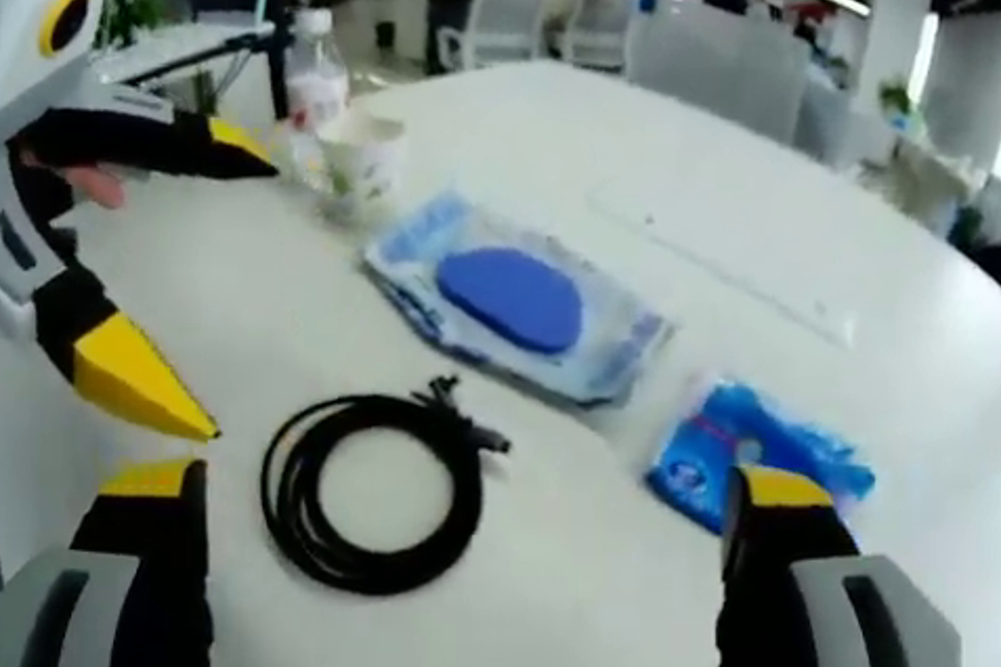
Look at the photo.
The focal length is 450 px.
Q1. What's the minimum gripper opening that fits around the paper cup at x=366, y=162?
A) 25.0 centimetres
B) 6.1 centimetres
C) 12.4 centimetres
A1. B

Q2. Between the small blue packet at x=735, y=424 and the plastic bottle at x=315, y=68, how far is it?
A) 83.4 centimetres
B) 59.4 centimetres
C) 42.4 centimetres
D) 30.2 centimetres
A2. C

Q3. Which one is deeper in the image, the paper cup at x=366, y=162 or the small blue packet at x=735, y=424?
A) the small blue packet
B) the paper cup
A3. B

